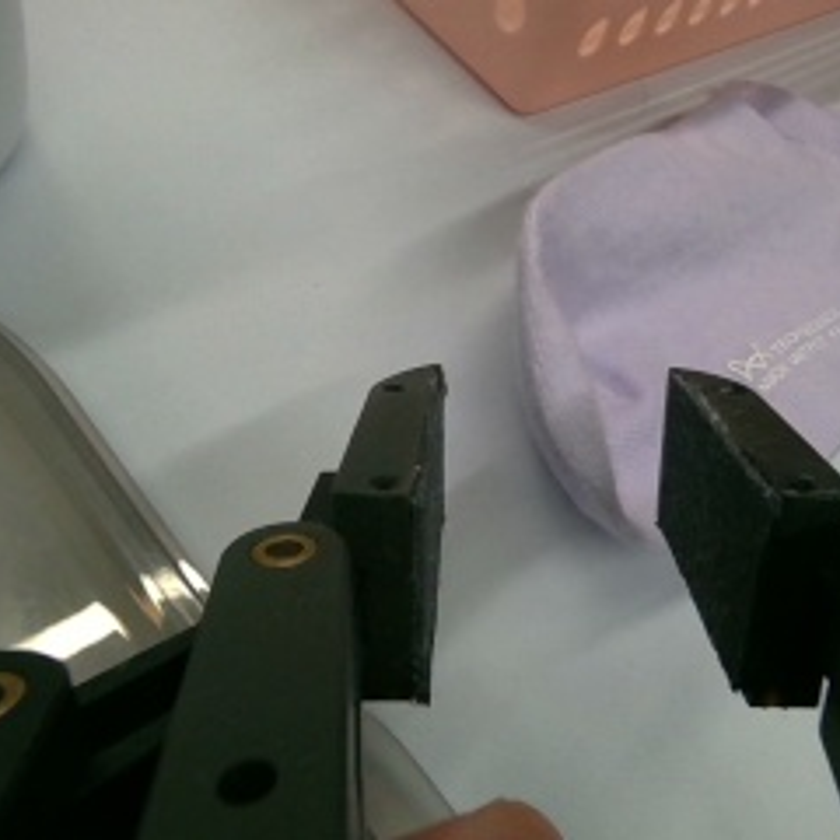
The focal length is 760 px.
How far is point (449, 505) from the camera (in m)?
0.128
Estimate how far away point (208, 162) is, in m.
0.149
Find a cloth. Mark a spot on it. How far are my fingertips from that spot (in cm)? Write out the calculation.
Where the fingertips would meet: pixel (547, 433), depth: about 11.2 cm
Cloth: pixel (754, 253), depth: about 17.6 cm
Forward = object depth - fingertip depth = 17.6 - 11.2 = 6.4 cm
Right of the fingertips: about 5.4 cm
Down from the fingertips: about -4.1 cm
Distance = sqrt(forward^2 + right^2 + down^2) = sqrt(6.4^2 + 5.4^2 + (-4.1)^2) = 9.3 cm
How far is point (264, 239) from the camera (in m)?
0.144
